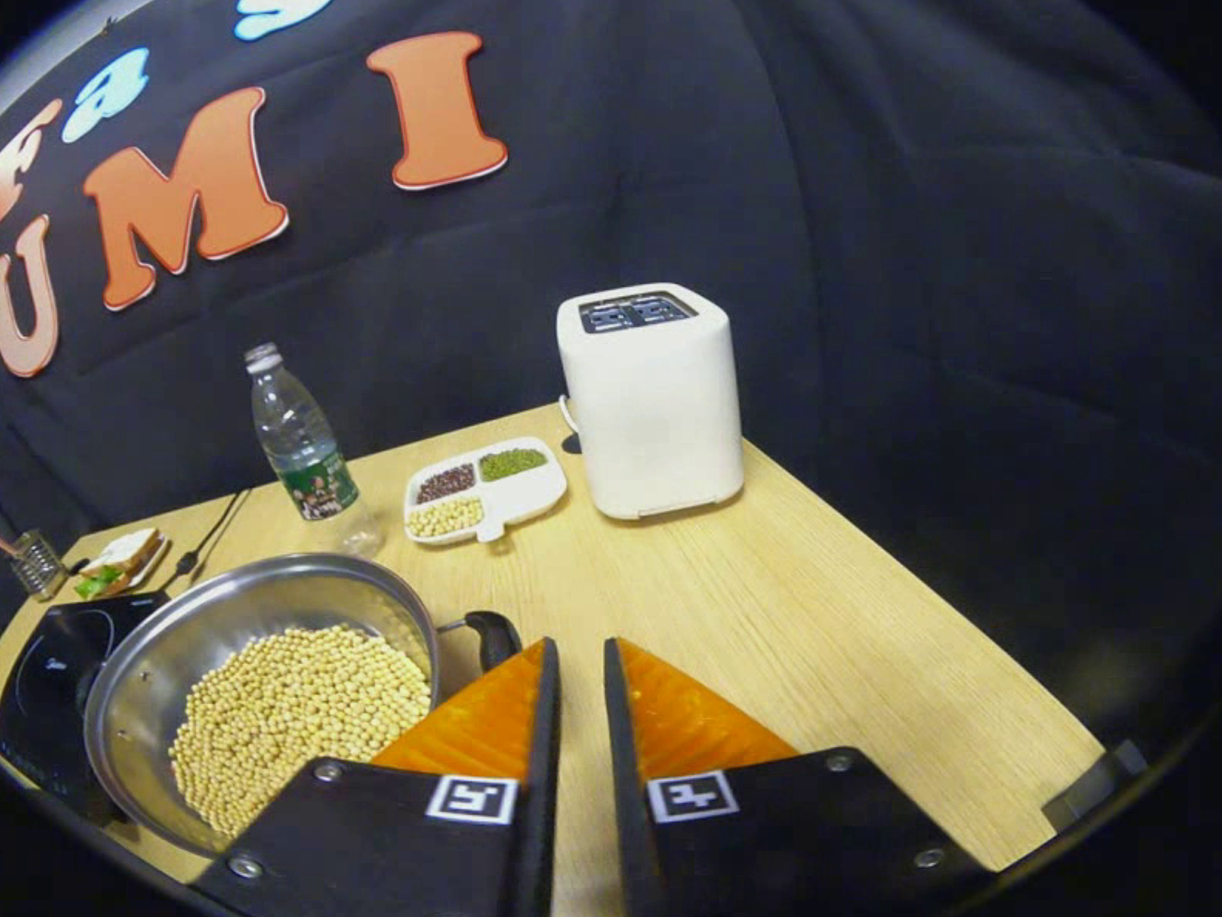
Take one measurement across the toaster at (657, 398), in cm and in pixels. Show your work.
Physical size ≈ 11.3 cm
Opposite edges: (569, 414), (736, 385)
Apparent size = √((736 - 569)² + (414 - 385)²) = 169 px
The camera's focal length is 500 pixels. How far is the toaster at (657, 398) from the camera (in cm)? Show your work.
Depth = focal length · physical size / apparent size = 500 · 11.3 / 169 = 33.4 cm
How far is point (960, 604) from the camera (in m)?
0.545
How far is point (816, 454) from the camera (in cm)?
79.7
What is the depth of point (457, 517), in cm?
39.3
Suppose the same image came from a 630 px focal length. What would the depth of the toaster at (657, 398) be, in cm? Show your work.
Depth = focal length · physical size / apparent size = 630 · 11.3 / 169 = 42.1 cm
